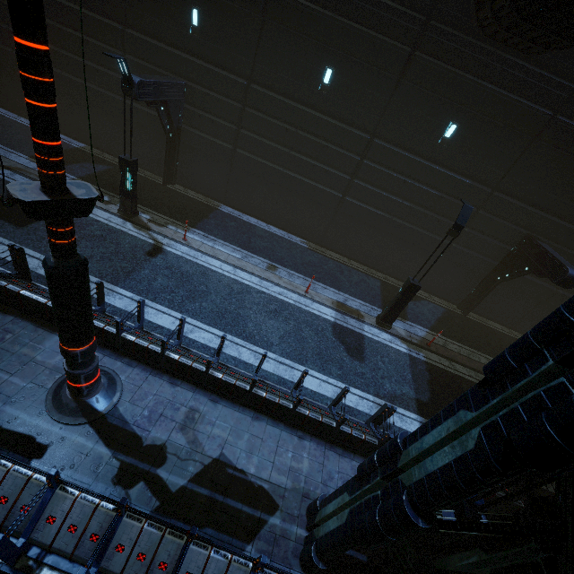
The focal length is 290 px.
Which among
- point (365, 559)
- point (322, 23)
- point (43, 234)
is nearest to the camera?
point (365, 559)

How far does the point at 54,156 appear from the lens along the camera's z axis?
339cm

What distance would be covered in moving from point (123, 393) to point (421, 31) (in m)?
15.8

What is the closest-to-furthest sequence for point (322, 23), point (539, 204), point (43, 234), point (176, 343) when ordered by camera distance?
point (176, 343) < point (43, 234) < point (322, 23) < point (539, 204)

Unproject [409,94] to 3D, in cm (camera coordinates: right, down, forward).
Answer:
(505, -794, 1184)

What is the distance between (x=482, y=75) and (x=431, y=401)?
12.3 meters

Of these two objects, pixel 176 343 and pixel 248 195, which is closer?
pixel 176 343

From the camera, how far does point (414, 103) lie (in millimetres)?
11969

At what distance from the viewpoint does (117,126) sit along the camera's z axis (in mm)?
15266

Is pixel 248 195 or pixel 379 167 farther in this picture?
pixel 248 195

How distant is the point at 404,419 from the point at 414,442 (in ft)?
19.7

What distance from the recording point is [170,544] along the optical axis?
476 cm

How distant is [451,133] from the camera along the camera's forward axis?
478 inches

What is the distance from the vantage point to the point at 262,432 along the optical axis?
7.34m

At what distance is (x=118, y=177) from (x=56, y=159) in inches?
521

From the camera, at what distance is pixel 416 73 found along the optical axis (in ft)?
37.0

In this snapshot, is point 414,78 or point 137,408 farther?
point 414,78

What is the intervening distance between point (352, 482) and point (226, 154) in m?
14.6

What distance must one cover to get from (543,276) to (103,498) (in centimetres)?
1592

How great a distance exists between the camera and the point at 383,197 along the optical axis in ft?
46.2

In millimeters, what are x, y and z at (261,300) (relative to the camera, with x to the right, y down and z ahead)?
(-996, 507, 11180)

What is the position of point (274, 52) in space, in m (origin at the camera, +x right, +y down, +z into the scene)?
(-0.51, -9.86, 12.07)

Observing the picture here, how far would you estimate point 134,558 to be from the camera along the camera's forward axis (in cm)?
465
